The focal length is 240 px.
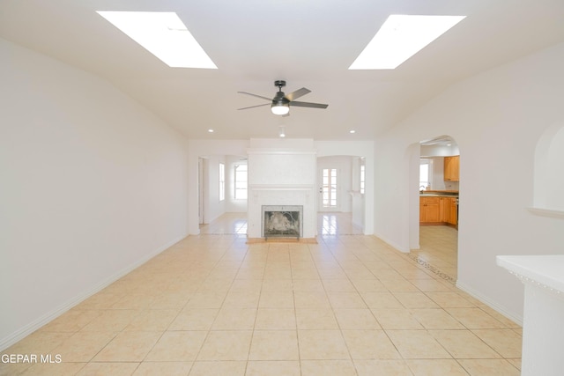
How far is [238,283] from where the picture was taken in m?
3.41

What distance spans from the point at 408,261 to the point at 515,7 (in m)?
3.65

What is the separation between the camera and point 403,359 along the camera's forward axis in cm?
197

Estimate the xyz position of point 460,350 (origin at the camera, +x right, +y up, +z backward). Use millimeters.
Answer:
(1524, -1392, -2074)

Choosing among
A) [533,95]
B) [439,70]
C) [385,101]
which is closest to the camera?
[533,95]

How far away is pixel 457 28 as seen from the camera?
82.2 inches

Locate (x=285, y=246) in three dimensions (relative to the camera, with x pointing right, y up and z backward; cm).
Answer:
(7, -129, -538)

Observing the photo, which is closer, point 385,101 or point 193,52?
point 193,52

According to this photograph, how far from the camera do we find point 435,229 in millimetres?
6902

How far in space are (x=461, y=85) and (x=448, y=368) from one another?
313 centimetres

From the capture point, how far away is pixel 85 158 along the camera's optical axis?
2.93 meters

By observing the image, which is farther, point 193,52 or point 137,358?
point 193,52

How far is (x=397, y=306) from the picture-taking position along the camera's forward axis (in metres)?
2.79

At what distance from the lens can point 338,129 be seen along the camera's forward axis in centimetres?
539

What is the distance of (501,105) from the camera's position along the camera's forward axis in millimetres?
2625

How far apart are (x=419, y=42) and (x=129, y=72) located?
139 inches

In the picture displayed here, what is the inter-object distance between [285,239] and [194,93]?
363cm

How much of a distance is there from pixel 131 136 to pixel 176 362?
10.6 feet

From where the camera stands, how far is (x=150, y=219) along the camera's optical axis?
4402 mm

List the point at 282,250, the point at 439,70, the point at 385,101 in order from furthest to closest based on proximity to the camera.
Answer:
the point at 282,250, the point at 385,101, the point at 439,70

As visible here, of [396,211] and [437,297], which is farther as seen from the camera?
[396,211]

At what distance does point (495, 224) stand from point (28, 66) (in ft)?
16.6

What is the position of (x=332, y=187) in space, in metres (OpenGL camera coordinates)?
(2.13, 0.04, -10.21)
